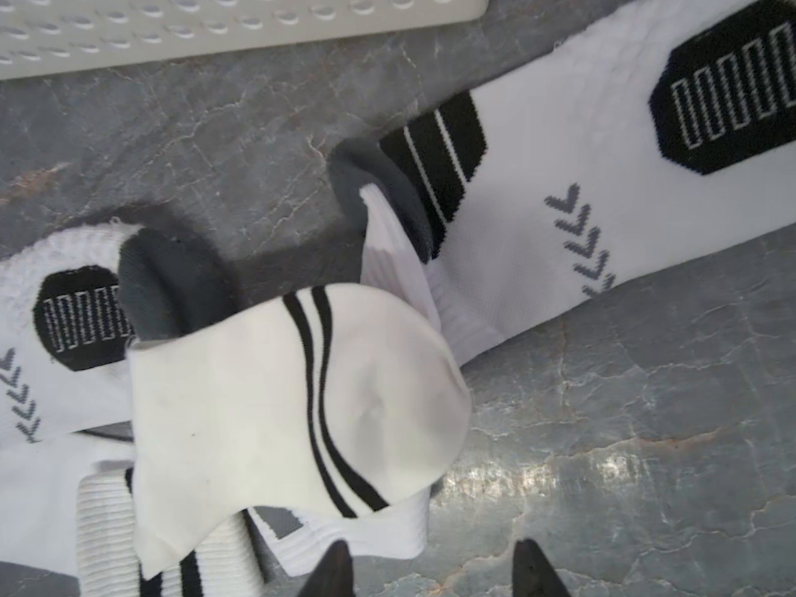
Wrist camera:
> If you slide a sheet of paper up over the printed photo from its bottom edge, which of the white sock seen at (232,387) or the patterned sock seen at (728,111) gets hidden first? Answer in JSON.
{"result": "the white sock"}
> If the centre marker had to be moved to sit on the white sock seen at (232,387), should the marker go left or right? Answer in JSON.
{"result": "left"}
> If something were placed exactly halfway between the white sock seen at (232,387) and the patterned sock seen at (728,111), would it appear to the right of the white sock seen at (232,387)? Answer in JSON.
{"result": "yes"}
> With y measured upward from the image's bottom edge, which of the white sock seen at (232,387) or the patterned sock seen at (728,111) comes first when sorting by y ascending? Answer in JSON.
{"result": "the white sock"}
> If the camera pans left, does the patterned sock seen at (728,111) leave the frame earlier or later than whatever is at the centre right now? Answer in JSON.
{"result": "earlier"}
